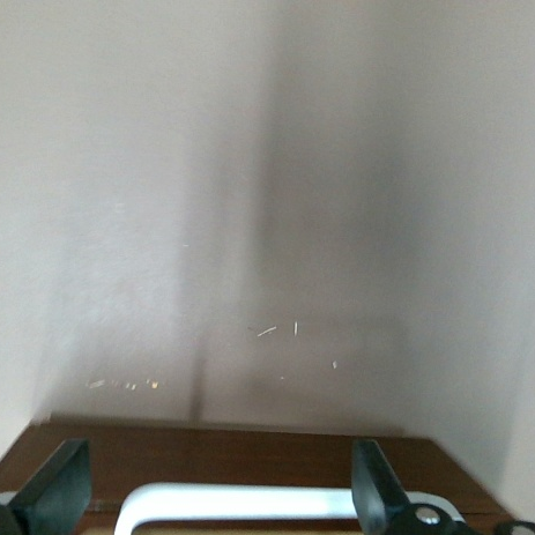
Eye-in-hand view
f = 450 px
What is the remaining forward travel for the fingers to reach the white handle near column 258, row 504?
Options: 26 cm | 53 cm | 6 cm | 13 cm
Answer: 6 cm
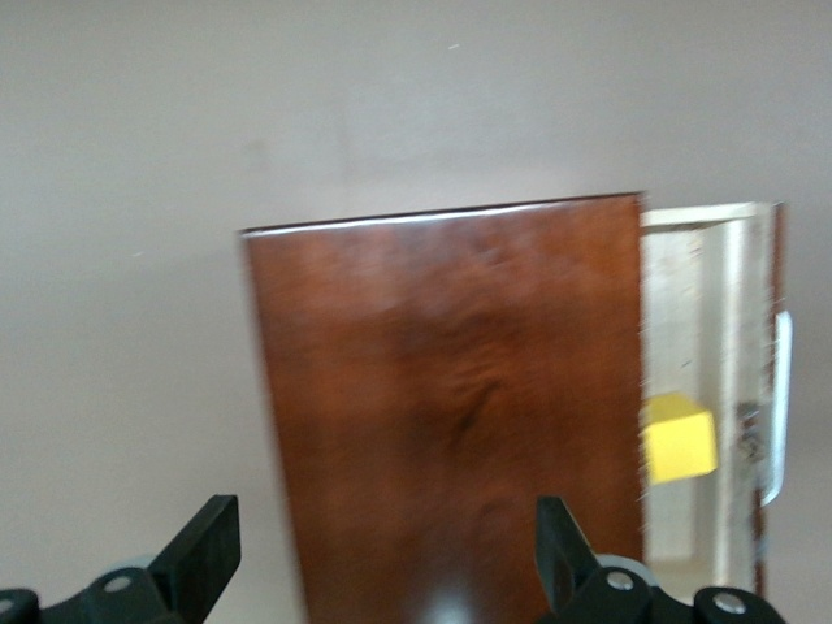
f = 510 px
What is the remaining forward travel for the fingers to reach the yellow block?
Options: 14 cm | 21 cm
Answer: 21 cm
